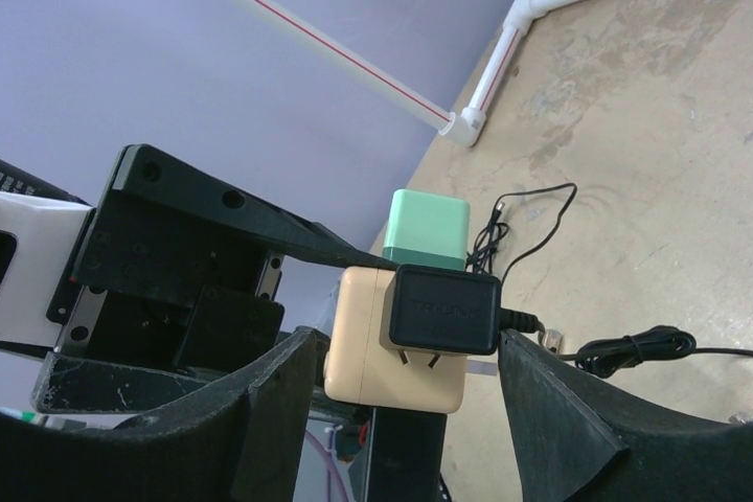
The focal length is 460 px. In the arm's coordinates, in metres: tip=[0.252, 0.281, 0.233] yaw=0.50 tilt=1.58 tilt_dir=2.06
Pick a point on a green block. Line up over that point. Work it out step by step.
Green block: at (428, 229)
Where the gripper would land: (407, 337)
Offset right in the picture ≈ -0.018 m (measured in the arm's xy plane; from this camera angle, the point appears right of the landing spot)
Offset up in the picture ≈ 0.083 m
Picture right, in the arm's axes = (cos(yaw), sin(yaw)) = (cos(0.50), sin(0.50)) = (0.878, 0.479)
Picture up, in the arm's axes = (-sin(yaw), cos(yaw)) = (-0.479, 0.878)
Move = offset right × picture right + offset up × picture up = -0.018 × (0.878, 0.479) + 0.083 × (-0.479, 0.878) = (-0.056, 0.064) m
Target = tip + move = (0.252, 0.281) + (-0.056, 0.064) = (0.196, 0.345) m
Length of the move = √((-0.056)² + 0.064²) = 0.085 m
Lined up before the move (within 0.02 m)? 0.085 ≥ 0.02, so no
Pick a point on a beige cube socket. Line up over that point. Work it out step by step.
Beige cube socket: at (375, 375)
Where the gripper would land: (407, 337)
Offset right in the picture ≈ -0.037 m
Offset up in the picture ≈ 0.007 m (measured in the arm's xy plane; from this camera angle, the point appears below the landing spot)
Picture right, in the arm's axes = (cos(yaw), sin(yaw)) = (cos(0.50), sin(0.50)) = (0.878, 0.479)
Picture up, in the arm's axes = (-sin(yaw), cos(yaw)) = (-0.479, 0.878)
Move = offset right × picture right + offset up × picture up = -0.037 × (0.878, 0.479) + 0.007 × (-0.479, 0.878) = (-0.036, -0.012) m
Target = tip + move = (0.252, 0.281) + (-0.036, -0.012) = (0.216, 0.269) m
Length of the move = √((-0.036)² + (-0.012)²) = 0.038 m
Lined up before the move (within 0.02 m)? 0.038 ≥ 0.02, so no
